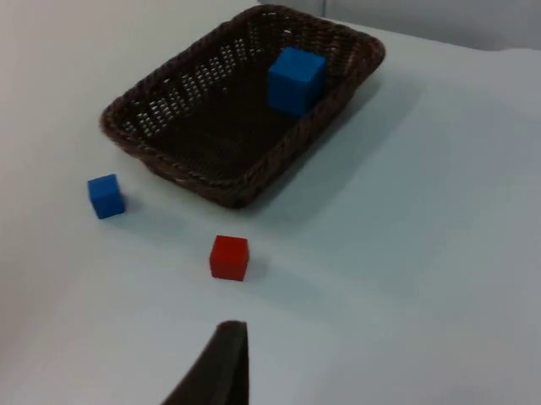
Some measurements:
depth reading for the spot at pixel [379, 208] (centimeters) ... 51.9
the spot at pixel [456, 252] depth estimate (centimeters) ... 47.9
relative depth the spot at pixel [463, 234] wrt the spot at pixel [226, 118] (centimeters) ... -10.8
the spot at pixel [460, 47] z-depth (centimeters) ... 70.4
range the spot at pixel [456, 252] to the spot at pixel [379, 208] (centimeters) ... 8.4
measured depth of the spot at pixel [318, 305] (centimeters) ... 44.8
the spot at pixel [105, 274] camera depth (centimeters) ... 47.7
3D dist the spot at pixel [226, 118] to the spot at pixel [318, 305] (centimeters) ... 26.4
